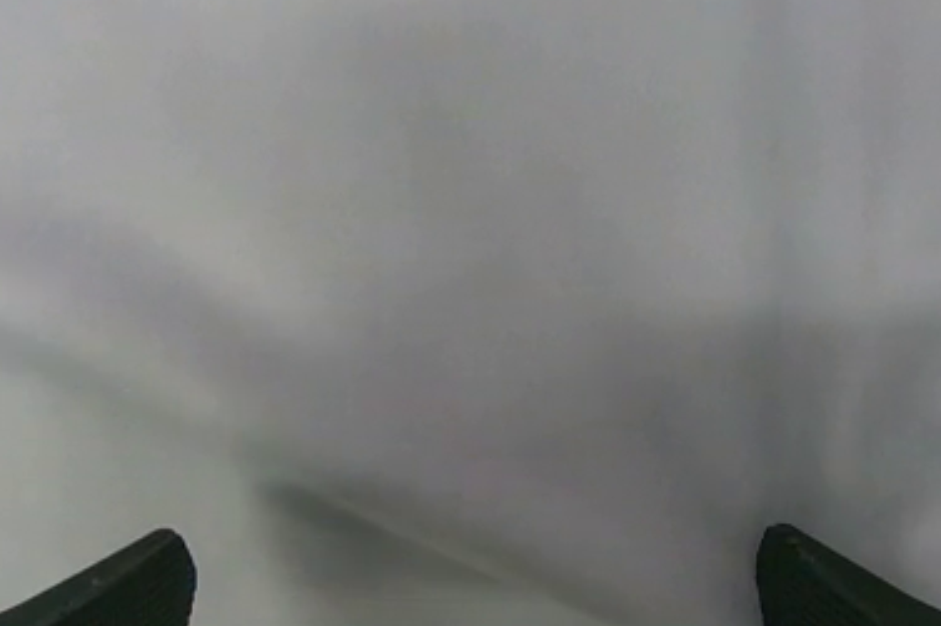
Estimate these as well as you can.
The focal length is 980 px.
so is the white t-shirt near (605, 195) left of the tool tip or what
No.
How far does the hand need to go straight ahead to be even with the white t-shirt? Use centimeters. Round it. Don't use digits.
Three centimetres.
